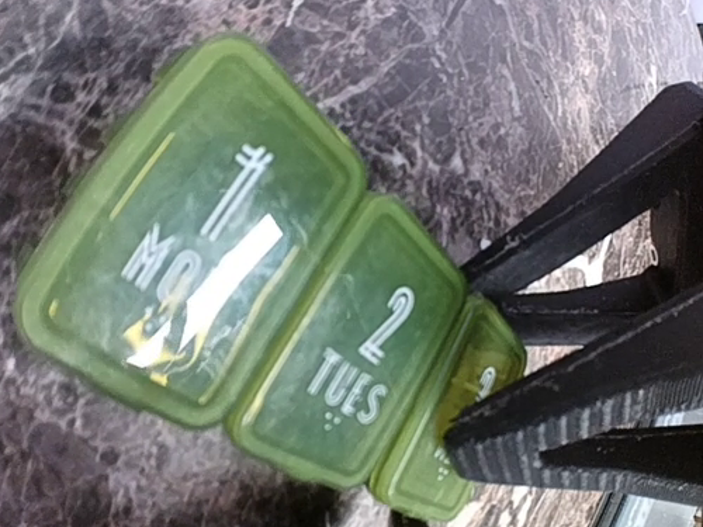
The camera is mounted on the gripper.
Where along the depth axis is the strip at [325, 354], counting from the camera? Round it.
6 cm
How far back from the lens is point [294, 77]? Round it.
9 cm
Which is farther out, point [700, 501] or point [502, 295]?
Point [502, 295]
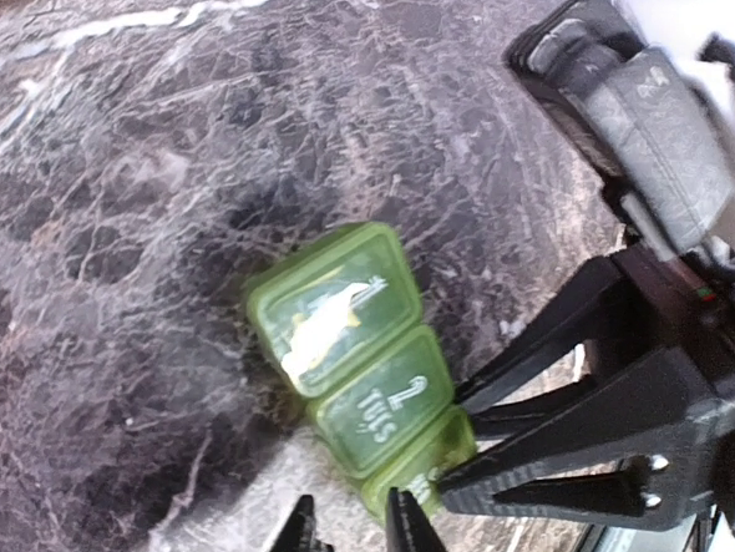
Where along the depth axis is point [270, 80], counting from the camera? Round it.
12 cm
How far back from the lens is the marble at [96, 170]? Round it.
9 cm
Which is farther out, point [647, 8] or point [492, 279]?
Point [647, 8]
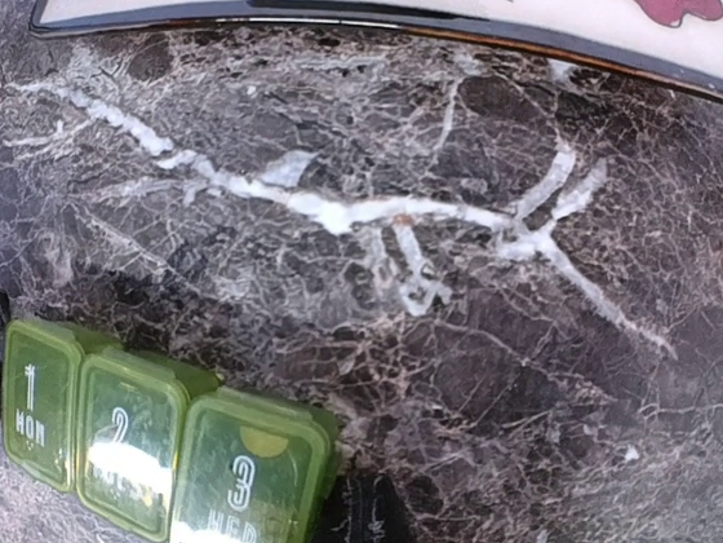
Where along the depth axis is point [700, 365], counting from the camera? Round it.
9 cm
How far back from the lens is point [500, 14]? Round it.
8 cm
